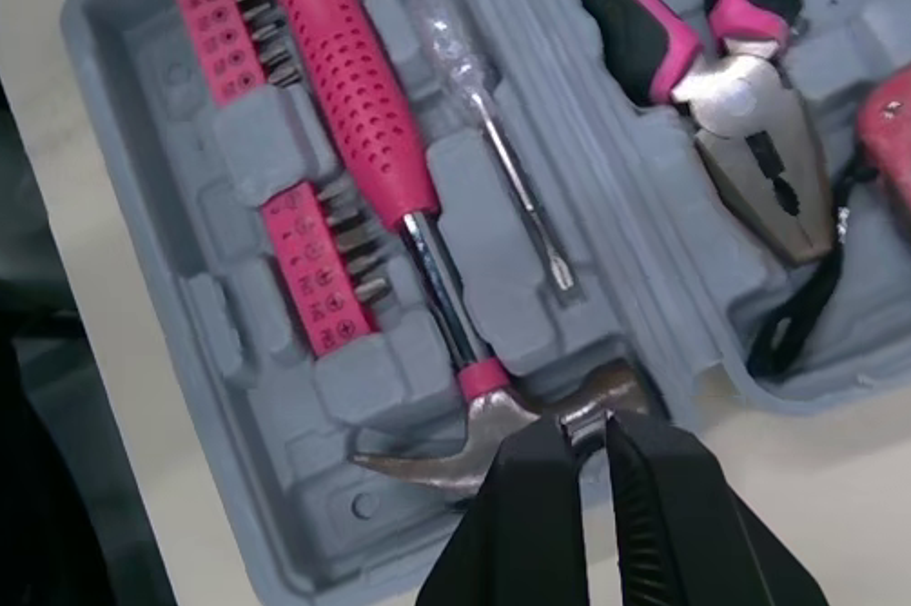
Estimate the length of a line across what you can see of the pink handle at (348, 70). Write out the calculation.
True size ≈ 2.2 cm
Opposite edges: (313, 86), (386, 54)
Size in the image = sqrt((386 - 313)^2 + (86 - 54)^2) = 80 px
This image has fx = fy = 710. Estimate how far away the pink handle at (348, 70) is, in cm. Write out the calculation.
Distance from the camera = focal length * true size / size in the image = 710 * 2.2 / 80 = 19.5 cm
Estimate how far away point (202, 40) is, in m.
0.203
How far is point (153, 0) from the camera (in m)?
0.214
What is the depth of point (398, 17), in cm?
19.9
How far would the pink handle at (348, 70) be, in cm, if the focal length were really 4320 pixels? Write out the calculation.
Distance from the camera = focal length * true size / size in the image = 4320 * 2.2 / 80 = 118.8 cm
